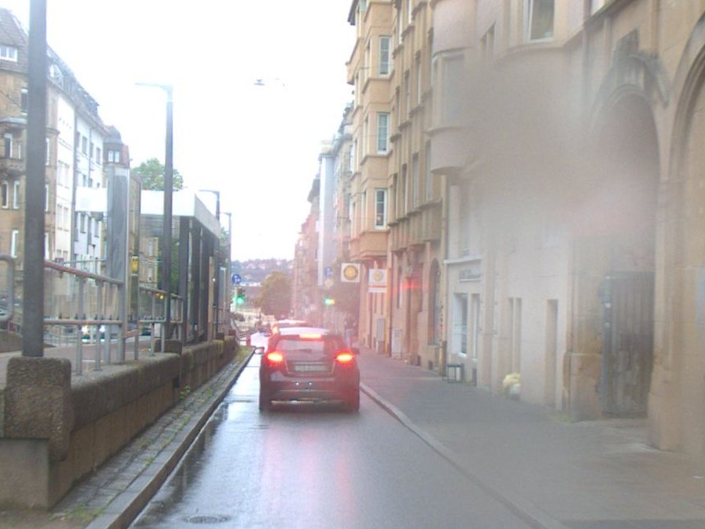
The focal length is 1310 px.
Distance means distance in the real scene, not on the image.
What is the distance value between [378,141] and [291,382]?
1459 inches

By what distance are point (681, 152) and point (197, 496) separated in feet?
23.2

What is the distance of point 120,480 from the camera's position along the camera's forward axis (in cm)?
1195

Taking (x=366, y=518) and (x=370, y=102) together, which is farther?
(x=370, y=102)

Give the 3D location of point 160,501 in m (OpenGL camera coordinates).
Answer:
(-1.72, -2.03, -11.78)

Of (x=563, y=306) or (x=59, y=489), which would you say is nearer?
(x=59, y=489)

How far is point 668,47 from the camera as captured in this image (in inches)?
642

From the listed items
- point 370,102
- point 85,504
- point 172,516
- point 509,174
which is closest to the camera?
point 85,504

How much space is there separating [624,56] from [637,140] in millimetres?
2324

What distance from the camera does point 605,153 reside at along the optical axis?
64.1ft

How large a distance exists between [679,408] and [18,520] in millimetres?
8600

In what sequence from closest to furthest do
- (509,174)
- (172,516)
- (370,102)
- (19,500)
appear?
1. (19,500)
2. (172,516)
3. (509,174)
4. (370,102)

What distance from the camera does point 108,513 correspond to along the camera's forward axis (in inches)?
390

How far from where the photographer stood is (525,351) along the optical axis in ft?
83.4

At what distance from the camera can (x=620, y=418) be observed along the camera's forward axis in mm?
19842

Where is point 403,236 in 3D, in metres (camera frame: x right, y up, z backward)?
(1.83, 0.94, -47.43)

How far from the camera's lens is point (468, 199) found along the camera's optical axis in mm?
34448

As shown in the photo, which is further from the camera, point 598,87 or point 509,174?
point 509,174

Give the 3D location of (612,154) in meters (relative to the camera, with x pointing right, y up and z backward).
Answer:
(3.90, 1.57, -19.59)

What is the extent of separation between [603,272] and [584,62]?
3478 millimetres

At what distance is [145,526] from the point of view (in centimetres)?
1041

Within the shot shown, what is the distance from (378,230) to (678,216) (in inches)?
1706

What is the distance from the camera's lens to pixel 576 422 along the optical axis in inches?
781
